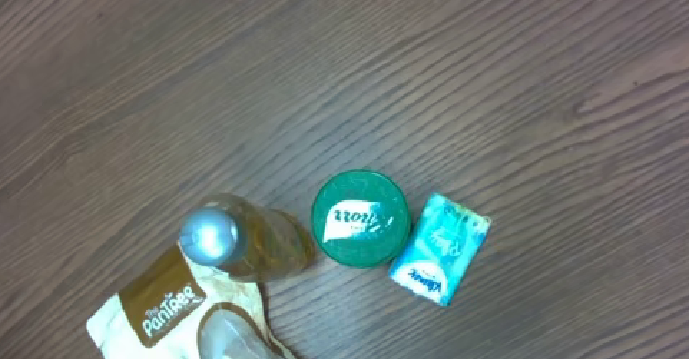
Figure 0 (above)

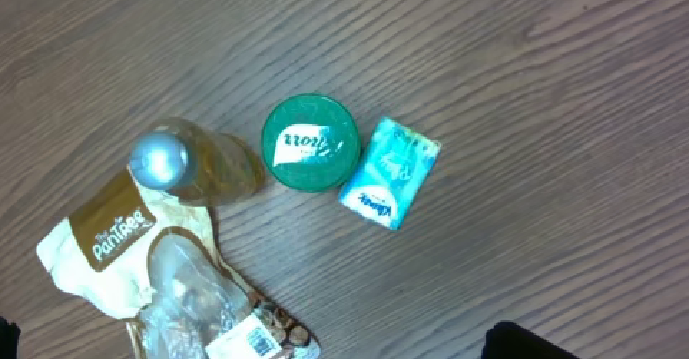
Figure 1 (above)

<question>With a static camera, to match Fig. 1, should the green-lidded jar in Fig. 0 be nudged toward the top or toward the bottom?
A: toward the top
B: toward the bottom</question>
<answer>A: toward the top</answer>
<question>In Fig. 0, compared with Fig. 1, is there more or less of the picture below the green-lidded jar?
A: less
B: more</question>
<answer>A: less</answer>
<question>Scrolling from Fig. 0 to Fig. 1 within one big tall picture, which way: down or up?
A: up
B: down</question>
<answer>B: down</answer>
